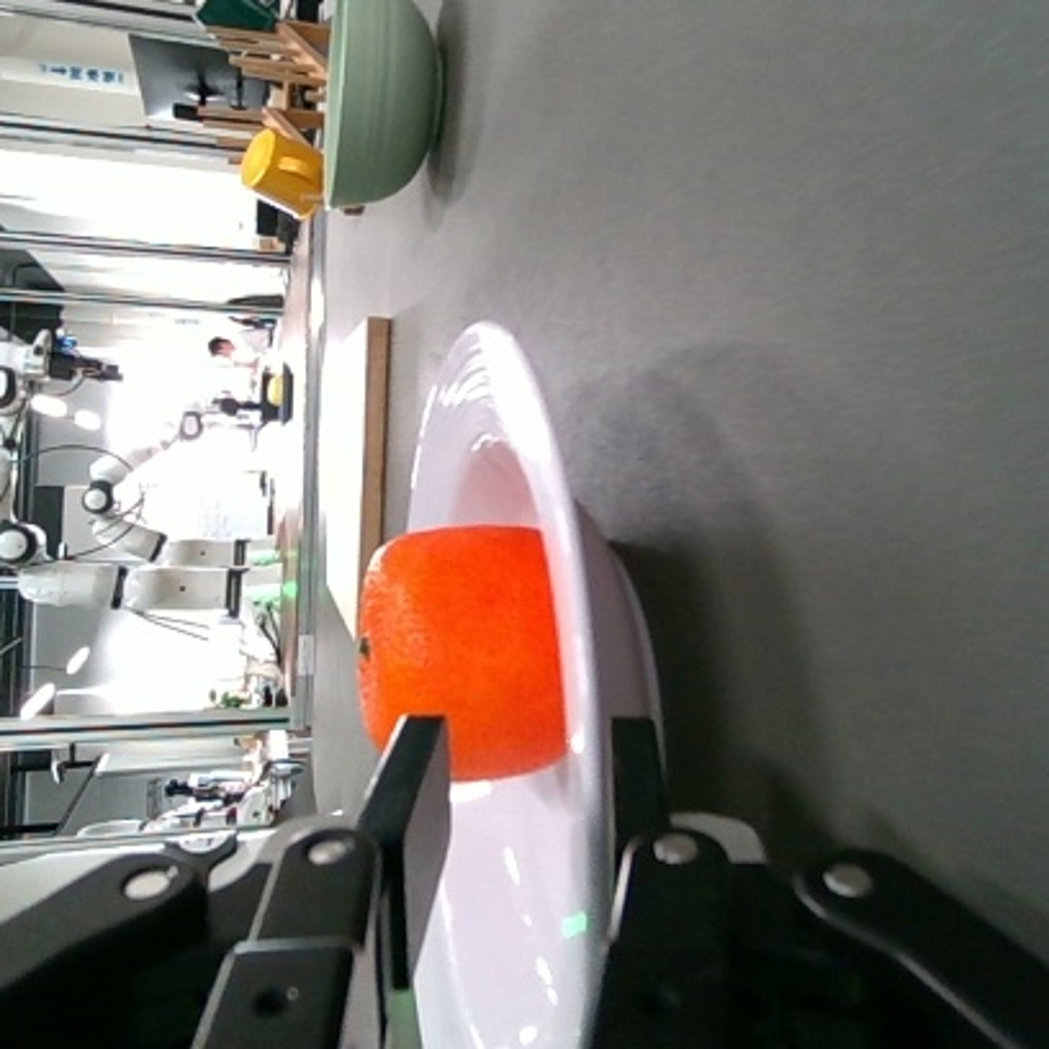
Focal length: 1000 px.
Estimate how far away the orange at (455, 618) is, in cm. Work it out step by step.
True size ≈ 5.6 cm
Edges: (448, 527), (467, 776)
Size in pixels = √((467 − 448)² + (776 − 527)²) = 250 px
Depth = focal length × true size / size in pixels = 1000 × 5.6 / 250 = 22.4 cm
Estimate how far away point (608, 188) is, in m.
0.271
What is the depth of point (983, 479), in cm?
12.6
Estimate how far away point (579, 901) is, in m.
0.153
